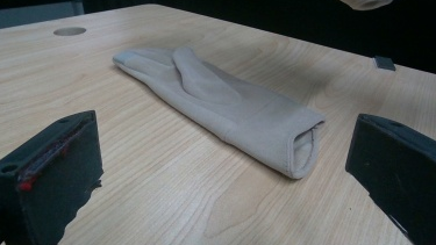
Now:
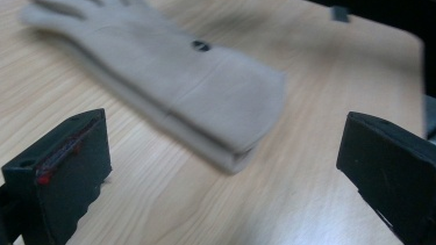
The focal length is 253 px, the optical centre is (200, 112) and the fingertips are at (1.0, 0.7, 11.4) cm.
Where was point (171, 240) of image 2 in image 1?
[231, 235]
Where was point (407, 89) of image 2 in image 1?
out of view
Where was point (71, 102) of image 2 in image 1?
[144, 119]
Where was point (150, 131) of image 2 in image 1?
[213, 143]
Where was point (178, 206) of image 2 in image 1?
[237, 207]
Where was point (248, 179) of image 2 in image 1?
[303, 191]
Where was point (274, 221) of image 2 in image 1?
[332, 230]
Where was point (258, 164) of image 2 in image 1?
[312, 181]
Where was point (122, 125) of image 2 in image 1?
[188, 138]
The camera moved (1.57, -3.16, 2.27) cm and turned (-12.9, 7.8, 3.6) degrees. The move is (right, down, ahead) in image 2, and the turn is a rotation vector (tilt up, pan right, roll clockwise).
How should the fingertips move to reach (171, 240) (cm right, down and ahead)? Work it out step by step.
In image 1: (231, 235)
Lens distortion: small
Corrected for the turn = (231, 235) rotated by (12.9, -7.8, -3.6) degrees = (201, 169)
Parallax in y = 169 − 240 = -71 px
Pixels from centre = 169 − 112 = 57 px
Depth = (focal length × move down − pixels from centre × move ahead) / parallax = (253 × (-3.16) − 57 × 2.27) / (-71) = (-799.48 − 129.39) / (-71) = -928.87 / (-71) = 13.1 cm
Right of the camera = (x − centre x) × depth / focal length = (171 − 200) × 13.1 / 253 = -1.5 cm
Down from the camera = (y − centre y) × depth / focal length = (240 − 112) × 13.1 / 253 = 6.6 cm
Offset = (right, down, depth) − fingertips = (-1.5, 6.6, 13.1) − (1.0, 0.7, 11.4) = (-2.5, 5.9, 1.7) cm
Would the fingertips close on that exact spot? no
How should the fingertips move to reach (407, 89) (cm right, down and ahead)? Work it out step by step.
In image 1: out of view, so can't triangulate
Depth by eye ≈ 23.3 cm
Right of the camera ≈ 19.3 cm
Down from the camera ≈ -2.1 cm
Offset = (right, down, depth) − fingertips = (19.3, -2.1, 23.3) − (1.0, 0.7, 11.4) = (18.3, -2.8, 11.9) cm
Would the fingertips close on that exact spot? no
